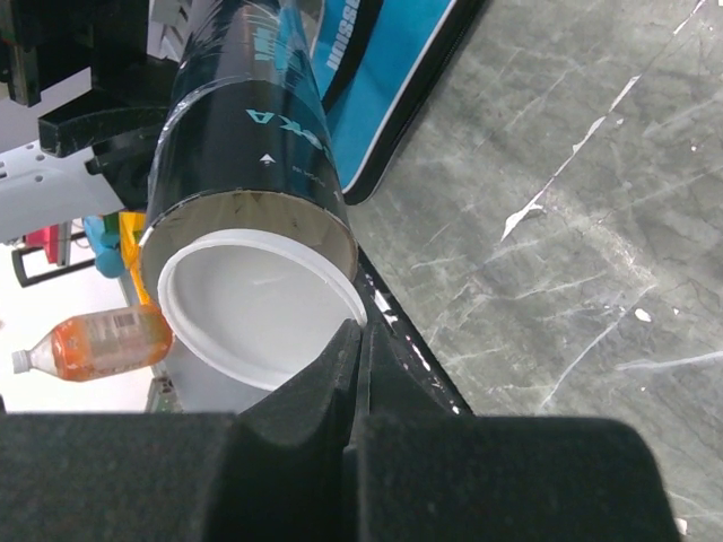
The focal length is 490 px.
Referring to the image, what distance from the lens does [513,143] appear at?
11.12 inches

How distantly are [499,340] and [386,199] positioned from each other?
0.445ft

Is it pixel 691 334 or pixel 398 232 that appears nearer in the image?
pixel 691 334

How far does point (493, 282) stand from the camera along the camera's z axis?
30.6cm

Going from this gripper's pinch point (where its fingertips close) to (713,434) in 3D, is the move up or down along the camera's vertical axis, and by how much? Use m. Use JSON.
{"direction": "down", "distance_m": 0.058}

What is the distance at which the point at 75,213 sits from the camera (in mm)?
411

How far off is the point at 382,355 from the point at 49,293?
264.9 centimetres

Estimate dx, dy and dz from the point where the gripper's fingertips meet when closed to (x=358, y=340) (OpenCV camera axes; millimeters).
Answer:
(-1, -1, -26)

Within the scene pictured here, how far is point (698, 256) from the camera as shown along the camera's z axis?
0.22m

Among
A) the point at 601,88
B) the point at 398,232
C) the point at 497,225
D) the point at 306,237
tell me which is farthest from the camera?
the point at 398,232

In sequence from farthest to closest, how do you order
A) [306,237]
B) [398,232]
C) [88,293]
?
[88,293]
[398,232]
[306,237]

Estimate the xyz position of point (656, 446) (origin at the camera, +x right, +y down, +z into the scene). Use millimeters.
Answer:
(150, 89, 241)

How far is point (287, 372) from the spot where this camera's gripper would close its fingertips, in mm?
36

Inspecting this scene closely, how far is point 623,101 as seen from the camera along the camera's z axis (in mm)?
233

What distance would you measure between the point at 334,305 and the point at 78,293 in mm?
2218

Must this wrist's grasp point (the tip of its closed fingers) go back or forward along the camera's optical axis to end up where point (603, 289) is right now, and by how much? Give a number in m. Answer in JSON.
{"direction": "forward", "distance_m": 0.102}

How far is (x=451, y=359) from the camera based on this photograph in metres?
0.34

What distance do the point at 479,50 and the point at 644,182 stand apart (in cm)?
12.8

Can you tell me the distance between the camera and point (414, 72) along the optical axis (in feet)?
1.04

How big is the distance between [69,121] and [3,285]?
289.3 cm

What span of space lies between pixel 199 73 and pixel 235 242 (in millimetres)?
93

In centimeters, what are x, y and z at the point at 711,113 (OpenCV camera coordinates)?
(15.3, -6.9, 20.6)

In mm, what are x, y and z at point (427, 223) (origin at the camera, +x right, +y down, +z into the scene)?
(47, -34, 342)

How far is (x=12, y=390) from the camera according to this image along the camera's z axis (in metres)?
2.42

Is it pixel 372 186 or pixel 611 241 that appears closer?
pixel 611 241

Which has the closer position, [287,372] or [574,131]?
[287,372]

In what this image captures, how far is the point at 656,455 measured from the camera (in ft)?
0.79
